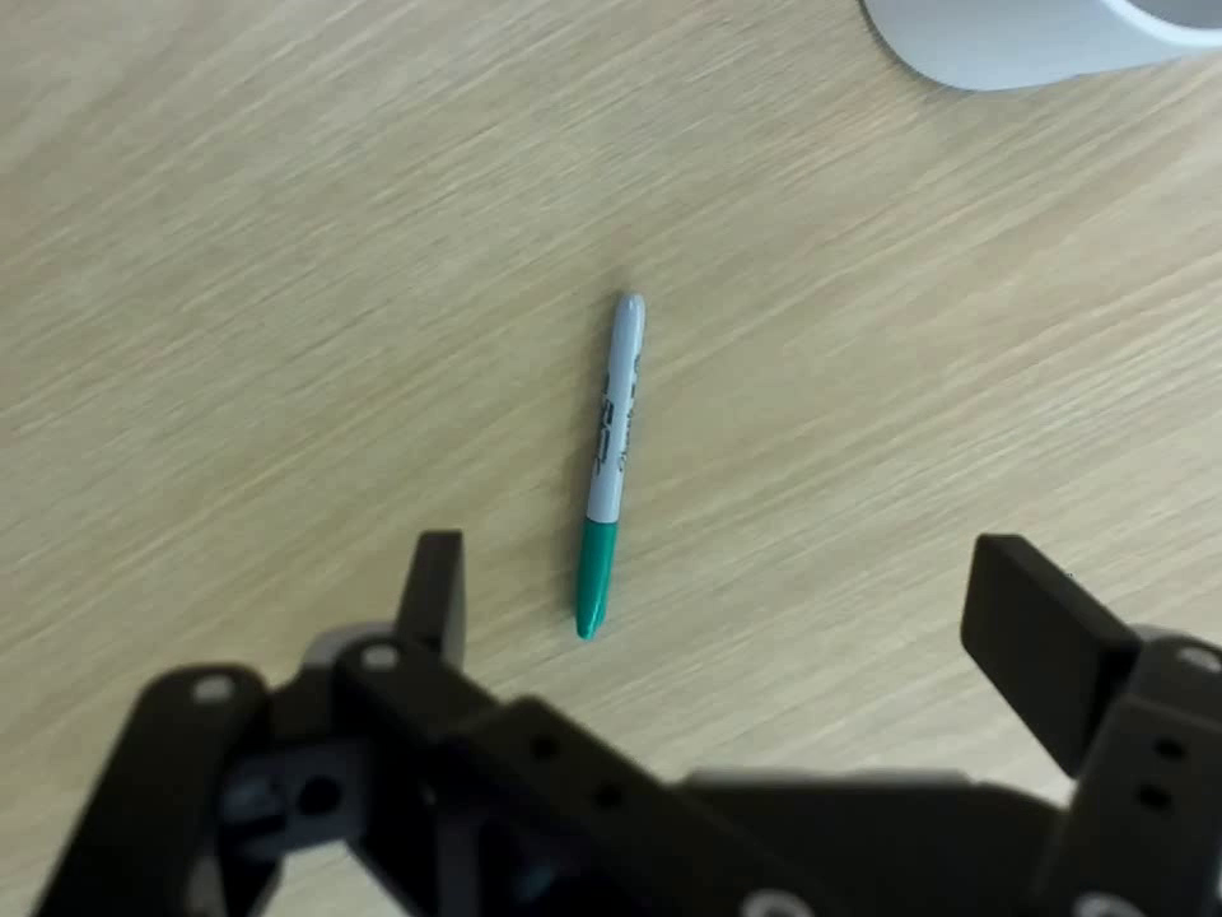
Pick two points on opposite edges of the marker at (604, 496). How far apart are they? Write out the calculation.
Actual size ≈ 12.9 cm
Edges: (583, 639), (635, 293)
Apparent size = √((635 - 583)² + (639 - 293)²) = 350 px
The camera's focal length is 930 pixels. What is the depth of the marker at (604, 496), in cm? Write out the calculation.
Depth = focal length × actual size / apparent size = 930 × 12.9 / 350 = 34.3 cm
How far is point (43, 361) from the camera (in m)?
0.316
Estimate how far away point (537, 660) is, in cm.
37.3
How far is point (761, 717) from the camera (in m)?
0.395
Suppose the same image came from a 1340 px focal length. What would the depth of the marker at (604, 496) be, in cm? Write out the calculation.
Depth = focal length × actual size / apparent size = 1340 × 12.9 / 350 = 49.4 cm
